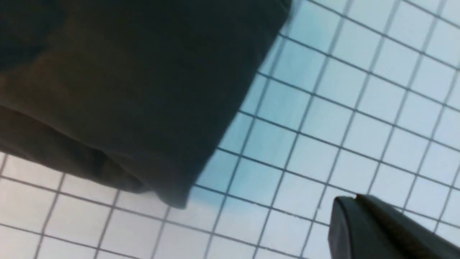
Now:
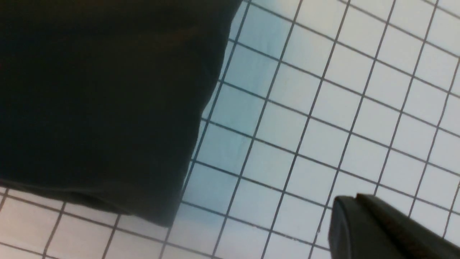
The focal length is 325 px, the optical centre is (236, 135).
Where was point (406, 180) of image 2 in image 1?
[408, 157]
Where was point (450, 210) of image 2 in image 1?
[451, 187]
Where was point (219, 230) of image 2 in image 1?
[219, 208]
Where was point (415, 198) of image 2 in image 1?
[417, 175]
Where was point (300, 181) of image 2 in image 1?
[301, 159]
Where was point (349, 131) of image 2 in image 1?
[353, 109]
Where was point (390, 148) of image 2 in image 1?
[394, 125]
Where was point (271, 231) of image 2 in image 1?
[271, 208]
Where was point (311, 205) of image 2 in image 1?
[311, 183]
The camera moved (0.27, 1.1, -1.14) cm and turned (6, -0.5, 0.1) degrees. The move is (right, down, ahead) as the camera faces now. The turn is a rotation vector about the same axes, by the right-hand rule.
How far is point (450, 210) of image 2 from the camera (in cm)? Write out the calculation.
In image 1: (451, 187)
Lens distortion: small
Corrected for the turn = (451, 187) rotated by (-6, 0.5, -0.1) degrees = (460, 223)
Disparity in y = 223 - 210 = 13 px
Pixels from centre = 223 - 135 = 88 px
Depth = (focal length * move down - pixels from centre * move ahead) / disparity = (325 * 1.1 - 88 * (-1.14)) / 13 = (357.5 - (-100.32)) / 13 = 457.82 / 13 = 35.2 cm
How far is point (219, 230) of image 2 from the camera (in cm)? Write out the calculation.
In image 1: (219, 208)
Lens distortion: small
Corrected for the turn = (219, 208) rotated by (-6, 0.5, -0.1) degrees = (222, 245)
Disparity in y = 245 - 230 = 15 px
Pixels from centre = 245 - 135 = 110 px
Depth = (focal length * move down - pixels from centre * move ahead) / disparity = (325 * 1.1 - 110 * (-1.14)) / 15 = (357.5 - (-125.4)) / 15 = 482.9 / 15 = 32.2 cm
